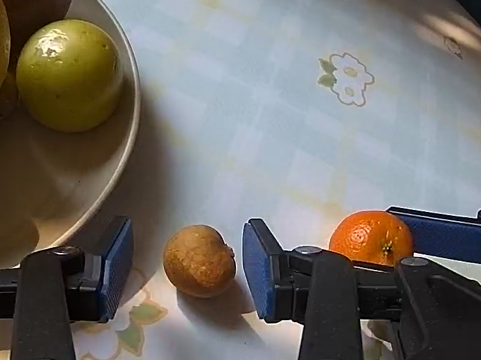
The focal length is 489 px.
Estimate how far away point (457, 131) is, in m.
0.297
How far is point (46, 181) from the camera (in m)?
0.195
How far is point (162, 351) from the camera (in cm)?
17.0
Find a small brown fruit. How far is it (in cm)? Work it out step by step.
Pixel: (199, 261)
Edge pixels: (192, 225), (204, 298)
Apparent size = √((204 − 192)² + (298 − 225)²) = 74 px
True size ≈ 2.8 cm
Distance from the camera = focal length × true size ÷ apparent size = 489 × 2.8 ÷ 74 = 18.5 cm
